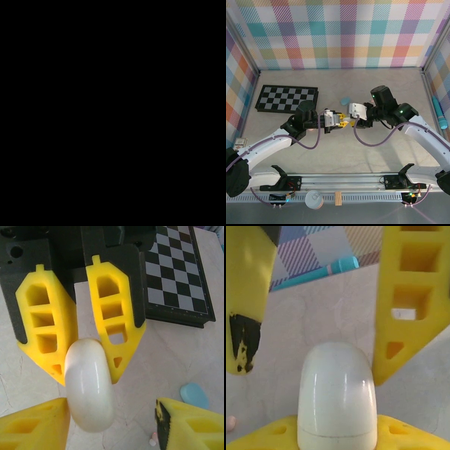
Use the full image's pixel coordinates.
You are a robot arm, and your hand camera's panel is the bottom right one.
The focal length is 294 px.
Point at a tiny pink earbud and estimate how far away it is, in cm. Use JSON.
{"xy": [228, 425], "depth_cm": 42.0}
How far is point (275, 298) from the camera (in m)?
0.68
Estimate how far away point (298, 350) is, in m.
0.51
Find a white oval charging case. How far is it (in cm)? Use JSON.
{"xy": [335, 406], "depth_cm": 6.5}
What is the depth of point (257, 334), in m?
0.11
